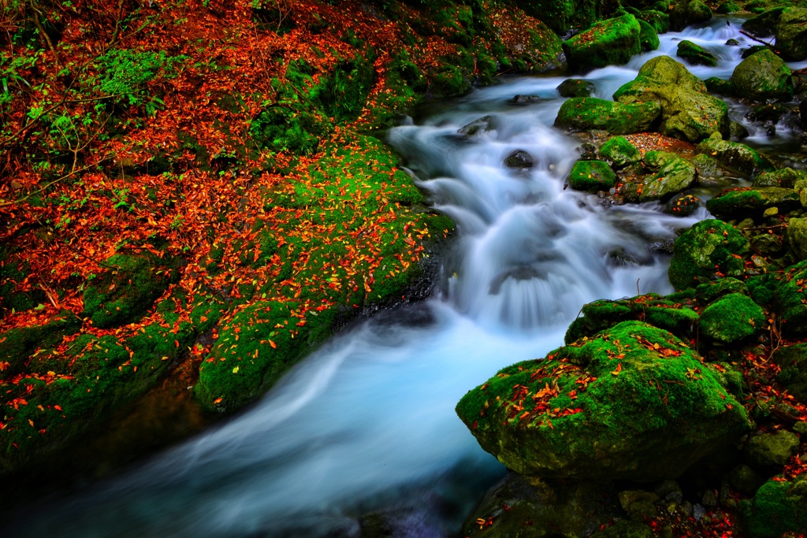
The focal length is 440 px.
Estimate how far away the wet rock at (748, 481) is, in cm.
329.5
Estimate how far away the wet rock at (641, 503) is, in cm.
334.6
